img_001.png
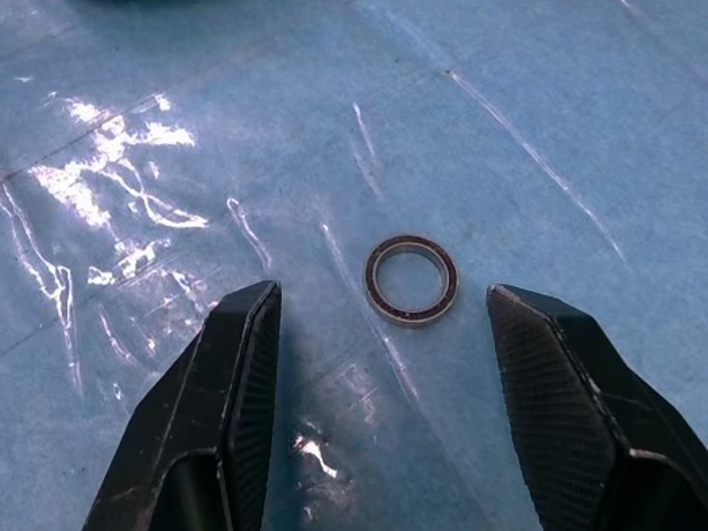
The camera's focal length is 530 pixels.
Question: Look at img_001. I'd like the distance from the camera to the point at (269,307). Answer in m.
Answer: 0.096 m

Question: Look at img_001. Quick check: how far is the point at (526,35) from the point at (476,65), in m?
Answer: 0.019 m

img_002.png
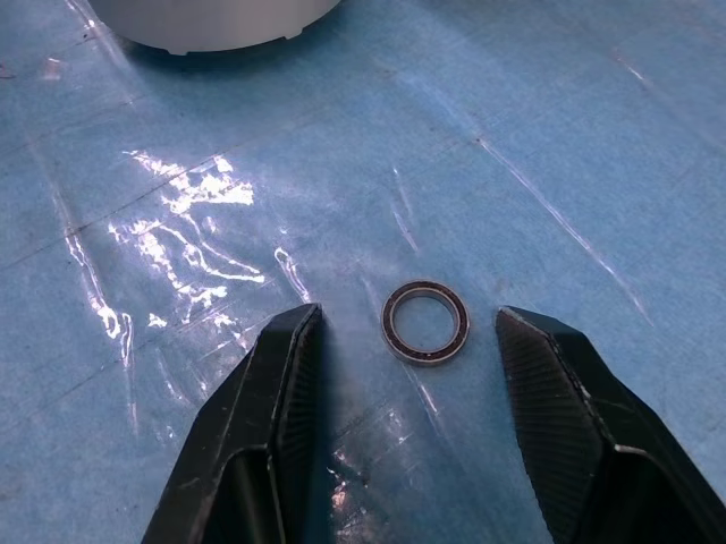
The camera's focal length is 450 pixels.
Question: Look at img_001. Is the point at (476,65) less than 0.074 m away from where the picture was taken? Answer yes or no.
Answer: no

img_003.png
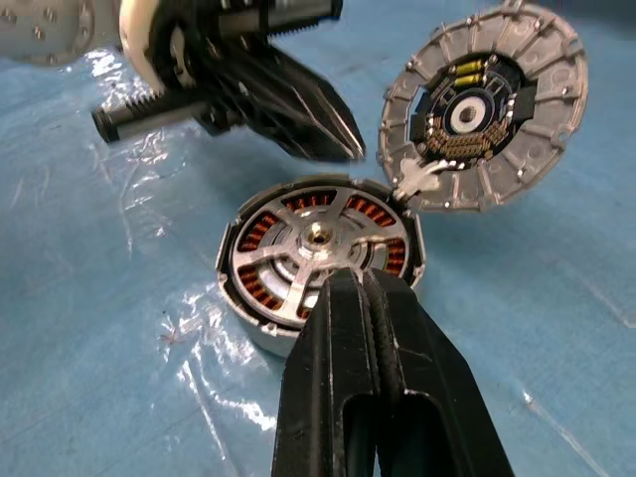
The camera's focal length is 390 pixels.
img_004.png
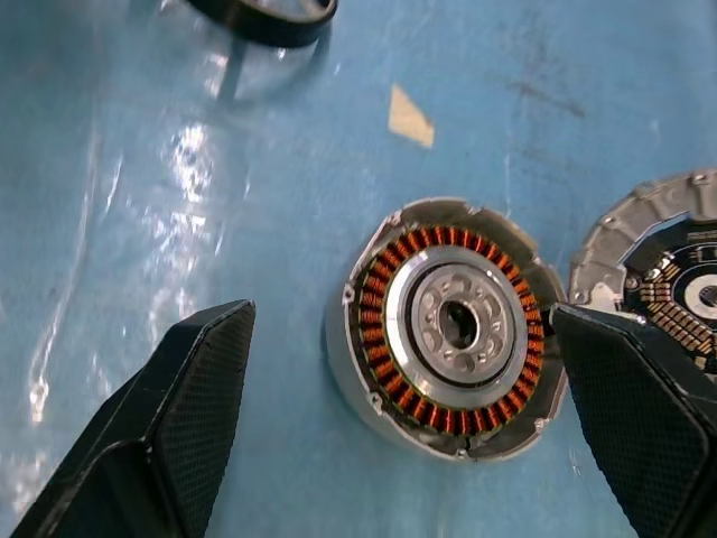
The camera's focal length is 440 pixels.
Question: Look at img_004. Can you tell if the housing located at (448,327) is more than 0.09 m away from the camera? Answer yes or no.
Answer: yes

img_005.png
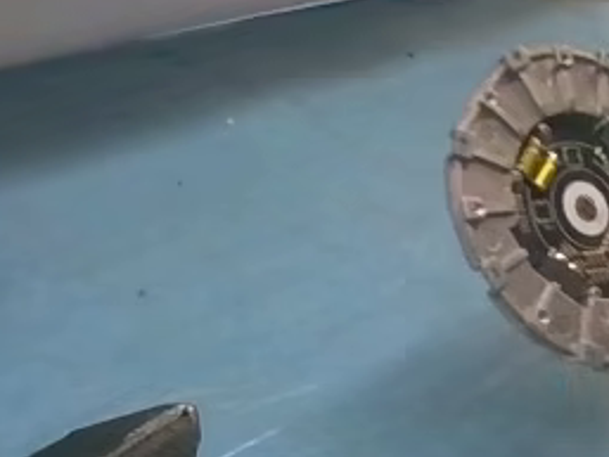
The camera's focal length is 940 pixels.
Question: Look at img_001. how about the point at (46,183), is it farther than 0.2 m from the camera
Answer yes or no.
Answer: no

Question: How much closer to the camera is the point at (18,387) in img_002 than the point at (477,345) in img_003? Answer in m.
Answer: 0.071 m

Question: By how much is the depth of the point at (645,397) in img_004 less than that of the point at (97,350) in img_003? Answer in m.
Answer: 0.118 m

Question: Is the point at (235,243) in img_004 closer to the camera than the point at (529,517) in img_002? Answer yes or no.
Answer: no

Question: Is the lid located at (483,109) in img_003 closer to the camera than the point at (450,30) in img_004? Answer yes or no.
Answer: yes

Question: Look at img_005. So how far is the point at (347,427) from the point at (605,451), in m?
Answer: 0.075 m

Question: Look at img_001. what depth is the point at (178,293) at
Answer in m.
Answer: 0.114 m

